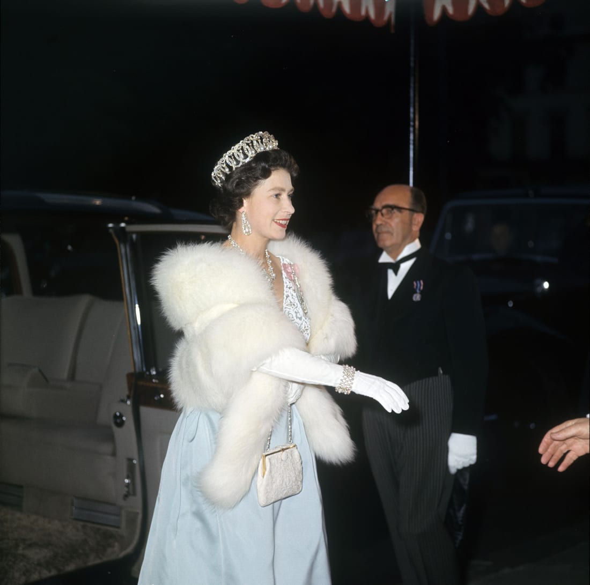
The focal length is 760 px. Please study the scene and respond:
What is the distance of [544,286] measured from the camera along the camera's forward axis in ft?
17.5

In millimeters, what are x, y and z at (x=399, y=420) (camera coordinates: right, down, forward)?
(440, 541, 3229)

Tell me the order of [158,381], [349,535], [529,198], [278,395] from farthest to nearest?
[529,198], [349,535], [158,381], [278,395]

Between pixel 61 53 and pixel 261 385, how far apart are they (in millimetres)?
2112

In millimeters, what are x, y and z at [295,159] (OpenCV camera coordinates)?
(5, -759, 4367)

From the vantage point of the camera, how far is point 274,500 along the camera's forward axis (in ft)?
8.04

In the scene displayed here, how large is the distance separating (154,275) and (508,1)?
2.99 metres

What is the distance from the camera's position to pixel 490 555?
3.94 m

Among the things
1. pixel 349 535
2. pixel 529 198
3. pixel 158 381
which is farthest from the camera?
pixel 529 198

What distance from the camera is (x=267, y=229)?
8.24 ft

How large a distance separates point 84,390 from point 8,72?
1793mm

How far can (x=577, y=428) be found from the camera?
2354mm

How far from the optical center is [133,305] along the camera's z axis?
330 centimetres

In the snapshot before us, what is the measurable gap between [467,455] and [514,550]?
1.11 meters

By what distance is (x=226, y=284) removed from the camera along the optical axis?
92.4 inches

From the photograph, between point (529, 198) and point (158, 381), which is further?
point (529, 198)

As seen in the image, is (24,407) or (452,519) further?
(24,407)

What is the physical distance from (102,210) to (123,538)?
1.65m

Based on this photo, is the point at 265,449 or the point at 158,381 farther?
the point at 158,381

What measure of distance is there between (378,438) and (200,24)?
2.24m

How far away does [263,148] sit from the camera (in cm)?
252

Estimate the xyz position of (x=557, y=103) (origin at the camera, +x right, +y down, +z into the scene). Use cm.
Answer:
(190, -137, 555)

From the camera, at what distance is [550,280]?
5.32m
